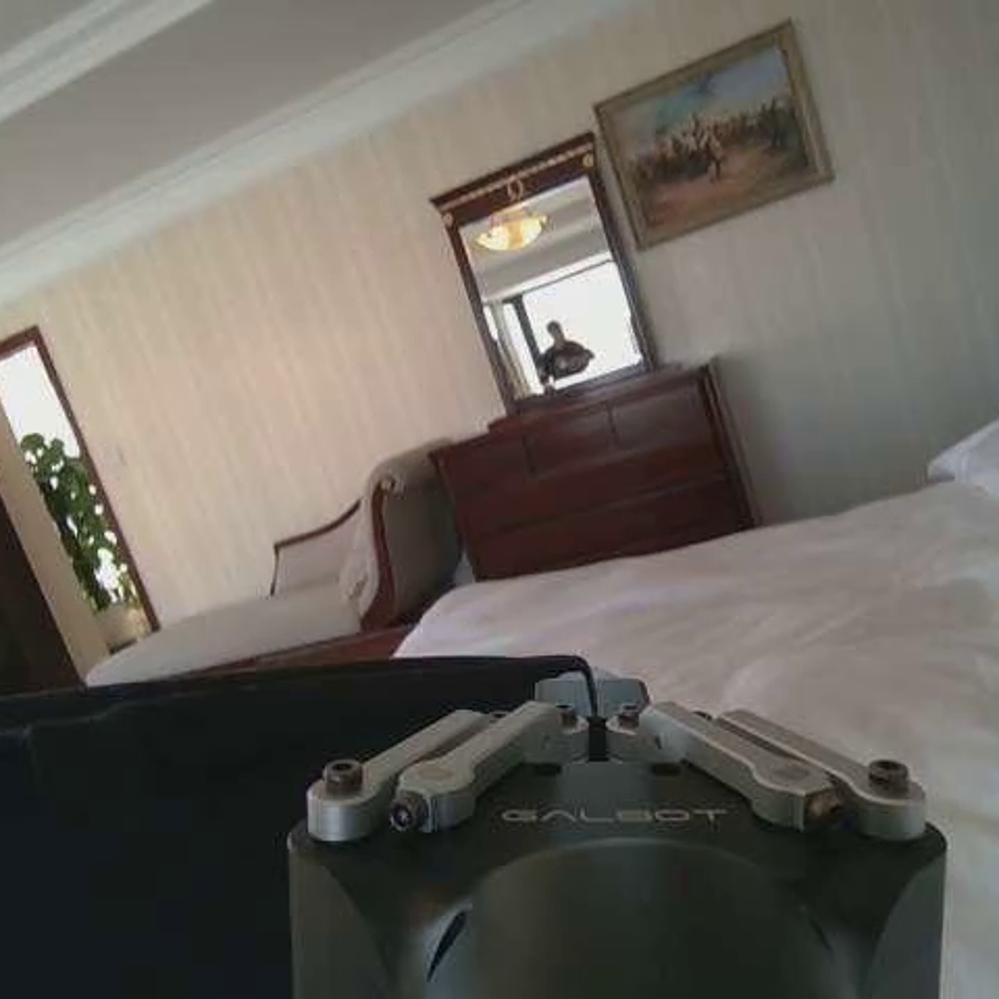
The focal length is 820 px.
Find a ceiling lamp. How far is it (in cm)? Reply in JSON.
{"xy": [517, 227], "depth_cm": 341.1}
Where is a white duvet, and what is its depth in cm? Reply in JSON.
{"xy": [927, 629], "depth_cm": 89.7}
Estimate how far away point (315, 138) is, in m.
3.577
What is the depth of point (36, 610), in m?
4.630
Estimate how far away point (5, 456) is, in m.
4.650
